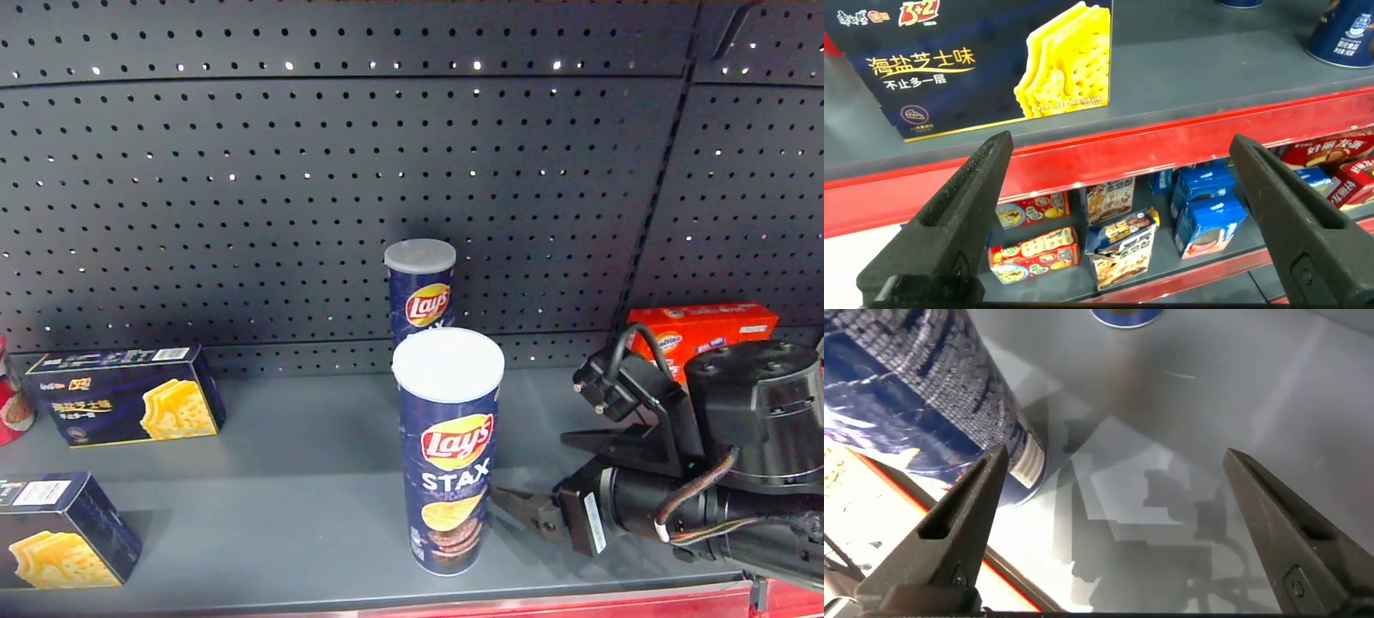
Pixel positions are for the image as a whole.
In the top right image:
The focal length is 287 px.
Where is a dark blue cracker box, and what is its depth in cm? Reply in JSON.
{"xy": [979, 59], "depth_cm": 17.6}
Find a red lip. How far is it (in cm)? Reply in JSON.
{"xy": [1168, 137], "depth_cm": 22.1}
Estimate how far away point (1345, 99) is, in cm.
24.5
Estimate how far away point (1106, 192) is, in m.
0.545
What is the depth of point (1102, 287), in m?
0.515
